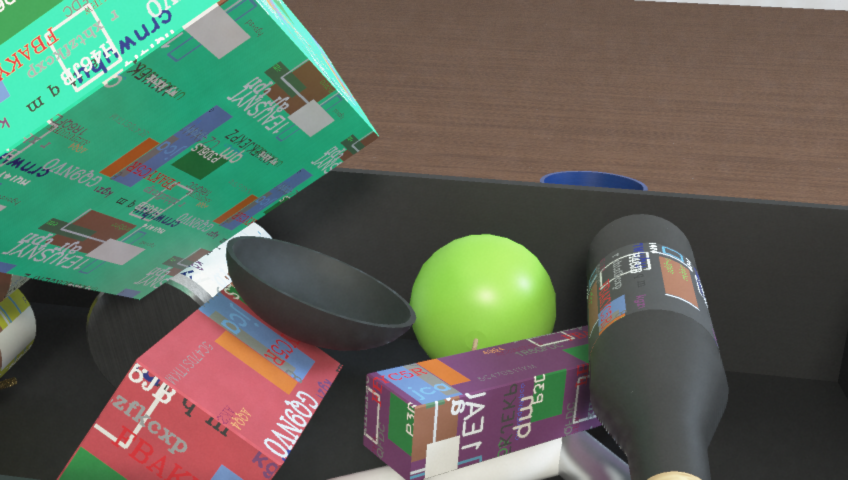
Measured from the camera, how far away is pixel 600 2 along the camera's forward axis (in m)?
3.658

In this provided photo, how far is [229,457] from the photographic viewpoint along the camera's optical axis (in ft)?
1.254

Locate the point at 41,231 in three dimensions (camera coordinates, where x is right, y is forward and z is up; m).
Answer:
(-0.158, 0.400, 0.004)

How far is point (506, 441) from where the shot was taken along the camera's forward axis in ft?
1.567

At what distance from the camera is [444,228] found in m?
0.645

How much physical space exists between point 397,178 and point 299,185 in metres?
0.131

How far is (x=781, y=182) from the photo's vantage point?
3.757 ft

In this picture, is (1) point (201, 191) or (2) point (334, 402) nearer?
(1) point (201, 191)

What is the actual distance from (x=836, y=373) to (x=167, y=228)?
438mm

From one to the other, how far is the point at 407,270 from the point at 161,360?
286 mm

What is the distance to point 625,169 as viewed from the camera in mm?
1178

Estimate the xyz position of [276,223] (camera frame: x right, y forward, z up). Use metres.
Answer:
(-0.101, 0.662, 0.011)

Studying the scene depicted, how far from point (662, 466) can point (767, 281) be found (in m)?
0.300

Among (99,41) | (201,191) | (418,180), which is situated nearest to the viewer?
(99,41)

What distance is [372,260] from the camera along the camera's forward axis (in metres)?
0.660

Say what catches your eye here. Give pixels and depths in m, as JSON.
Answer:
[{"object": "box", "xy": [479, 404], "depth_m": 0.460}]

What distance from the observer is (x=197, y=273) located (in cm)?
55.1

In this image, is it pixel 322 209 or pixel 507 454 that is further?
pixel 322 209
